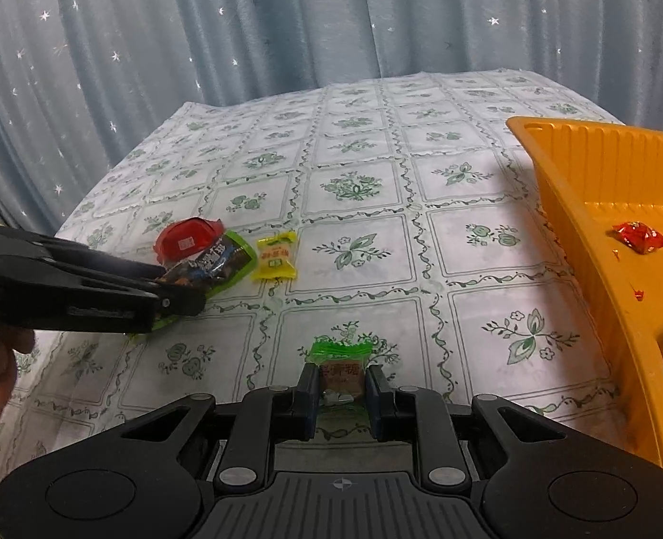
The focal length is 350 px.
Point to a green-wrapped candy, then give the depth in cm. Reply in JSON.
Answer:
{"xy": [341, 364], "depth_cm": 13.8}

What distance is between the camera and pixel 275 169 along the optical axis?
368 millimetres

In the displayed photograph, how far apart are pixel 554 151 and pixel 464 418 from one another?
236 mm

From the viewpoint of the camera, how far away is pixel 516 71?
56.6 centimetres

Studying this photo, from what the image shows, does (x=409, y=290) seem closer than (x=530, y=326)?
No

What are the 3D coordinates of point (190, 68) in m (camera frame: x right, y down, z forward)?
(-0.311, -0.445, 0.654)

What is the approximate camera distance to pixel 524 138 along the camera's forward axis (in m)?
0.201

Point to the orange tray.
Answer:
(577, 187)

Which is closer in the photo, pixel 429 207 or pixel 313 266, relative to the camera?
pixel 313 266

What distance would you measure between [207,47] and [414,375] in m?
0.782

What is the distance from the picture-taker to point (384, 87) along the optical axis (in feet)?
1.855

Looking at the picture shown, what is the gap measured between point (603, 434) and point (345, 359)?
0.417ft

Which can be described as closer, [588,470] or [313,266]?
[588,470]

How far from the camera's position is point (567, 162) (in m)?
0.225

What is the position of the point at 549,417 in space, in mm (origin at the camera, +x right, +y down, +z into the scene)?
(100, 66, 131)

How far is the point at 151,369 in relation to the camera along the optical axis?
202 mm

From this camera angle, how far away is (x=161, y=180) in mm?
429

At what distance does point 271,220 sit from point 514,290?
0.197 metres

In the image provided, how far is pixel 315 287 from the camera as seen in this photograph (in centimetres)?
22.7
